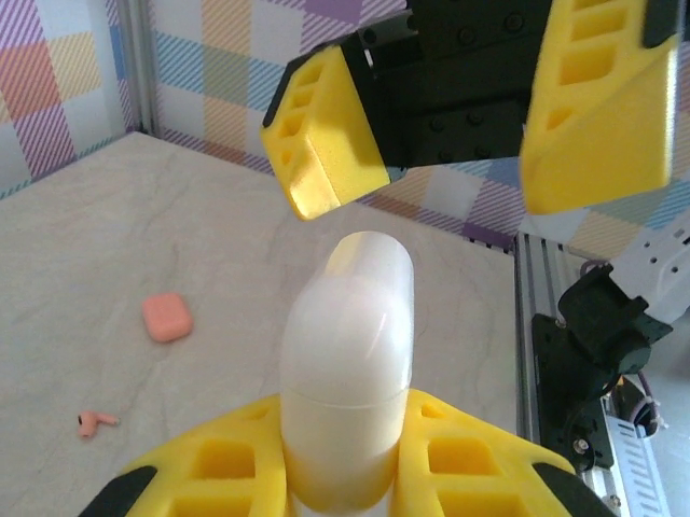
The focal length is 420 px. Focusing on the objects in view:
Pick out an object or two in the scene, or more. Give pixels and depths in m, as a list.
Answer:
- rounded pinkish-orange case (167,317): 0.444 m
- small pinkish-orange earbud (97,420): 0.366 m

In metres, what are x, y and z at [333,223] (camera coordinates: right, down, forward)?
(-0.008, -0.057, 0.662)

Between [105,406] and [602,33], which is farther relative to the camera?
[105,406]

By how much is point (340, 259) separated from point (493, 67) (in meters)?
0.115

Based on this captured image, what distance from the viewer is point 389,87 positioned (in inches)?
6.87

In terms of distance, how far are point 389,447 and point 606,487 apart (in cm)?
46.2

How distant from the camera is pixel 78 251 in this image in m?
0.520

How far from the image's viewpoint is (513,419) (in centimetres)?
44.5

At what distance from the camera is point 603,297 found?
408 millimetres

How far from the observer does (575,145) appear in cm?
8.6

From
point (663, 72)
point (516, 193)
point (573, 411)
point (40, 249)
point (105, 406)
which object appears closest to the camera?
point (663, 72)

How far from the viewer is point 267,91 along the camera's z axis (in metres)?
0.736

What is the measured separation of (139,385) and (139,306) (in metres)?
0.104

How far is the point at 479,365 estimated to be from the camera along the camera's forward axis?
49.5 centimetres

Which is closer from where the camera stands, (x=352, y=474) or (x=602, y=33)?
(x=352, y=474)

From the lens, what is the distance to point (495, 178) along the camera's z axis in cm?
70.5

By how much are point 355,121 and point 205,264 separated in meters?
0.431

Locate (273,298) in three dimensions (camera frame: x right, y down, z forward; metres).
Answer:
(-0.080, 0.048, 0.519)
